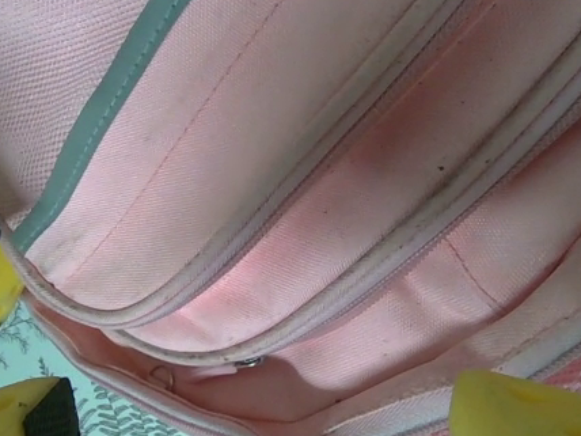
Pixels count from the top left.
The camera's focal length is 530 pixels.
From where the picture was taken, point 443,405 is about 150mm away.
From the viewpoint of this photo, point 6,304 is 203mm away.
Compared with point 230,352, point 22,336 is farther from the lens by 146mm.
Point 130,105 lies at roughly 143mm from the camera.
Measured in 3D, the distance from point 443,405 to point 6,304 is 164mm.
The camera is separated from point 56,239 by 167mm.
